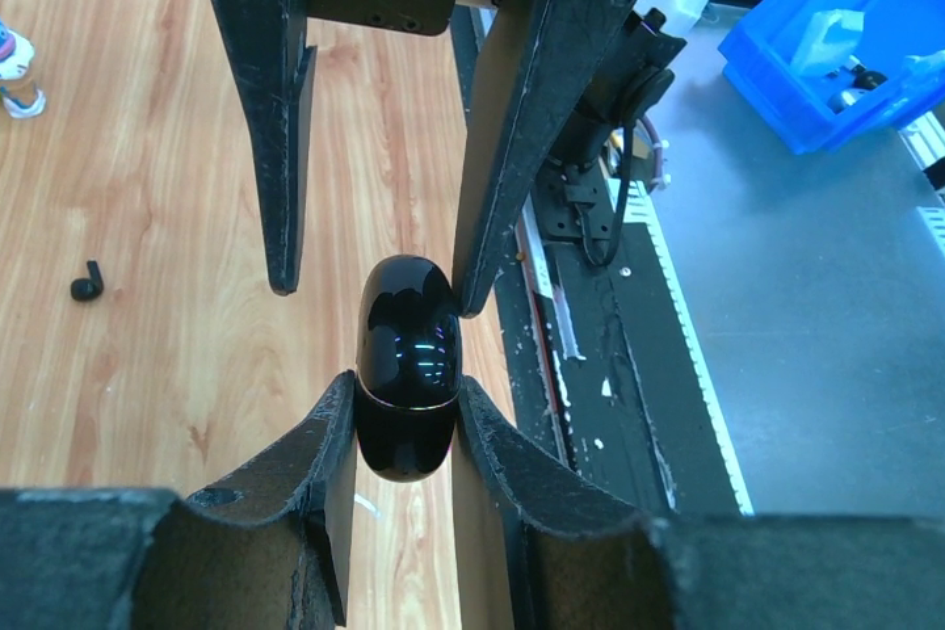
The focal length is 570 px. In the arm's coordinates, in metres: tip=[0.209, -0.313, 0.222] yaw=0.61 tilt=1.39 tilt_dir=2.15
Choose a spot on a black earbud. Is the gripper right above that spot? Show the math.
Black earbud: pixel (88, 288)
Going straight down, the gripper lands at: (407, 386)
Offset right in the picture ≈ -0.169 m
Offset up in the picture ≈ 0.127 m
Picture right, in the arm's axes = (cos(yaw), sin(yaw)) = (cos(0.61), sin(0.61)) = (0.820, 0.573)
Picture up, in the arm's axes = (-sin(yaw), cos(yaw)) = (-0.573, 0.820)
Move = offset right * picture right + offset up * picture up = -0.169 * (0.820, 0.573) + 0.127 * (-0.573, 0.820) = (-0.211, 0.007) m
Target = tip + move = (0.209, -0.313) + (-0.211, 0.007) = (-0.002, -0.306) m
Distance to move = sqrt((-0.211)^2 + 0.007^2) = 0.211 m
Lined up (within 0.02 m)? 0.211 >= 0.02, so no
